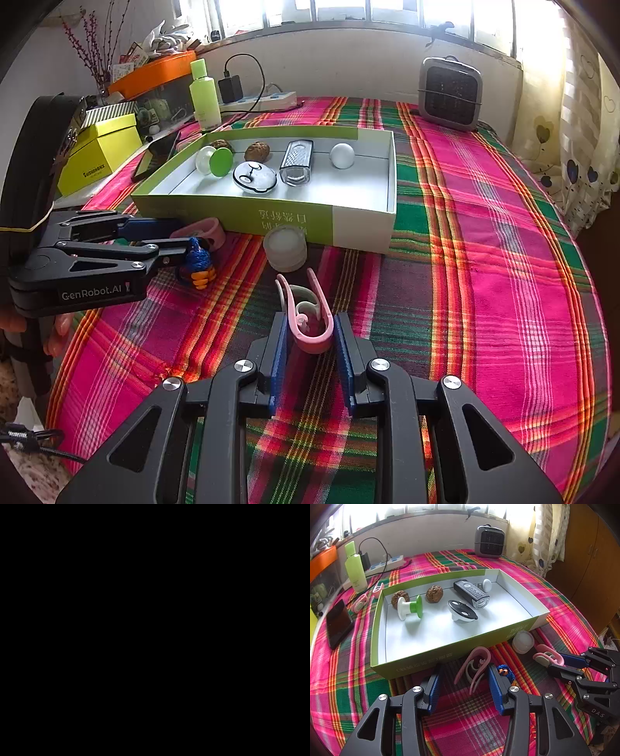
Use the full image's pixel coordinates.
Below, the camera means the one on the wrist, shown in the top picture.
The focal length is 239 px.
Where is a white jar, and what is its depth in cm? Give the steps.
Location: (286, 244)
Edge pixels: (280, 226), (292, 272)
Size in the image = √((292 − 280)² + (272 − 226)²) = 48 px
Actual size ≈ 3.1 cm
Distance from the camera = focal length × actual size / size in the image = 239 × 3.1 / 48 = 15.4 cm
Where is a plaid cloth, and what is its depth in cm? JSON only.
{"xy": [484, 252], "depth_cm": 14.8}
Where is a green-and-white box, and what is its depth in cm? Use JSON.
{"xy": [360, 229], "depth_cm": 14.4}
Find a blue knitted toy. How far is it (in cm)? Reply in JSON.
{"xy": [198, 263], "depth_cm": 14.4}
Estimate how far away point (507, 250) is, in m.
0.146
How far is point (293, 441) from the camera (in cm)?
8.9
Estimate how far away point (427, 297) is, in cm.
13.2
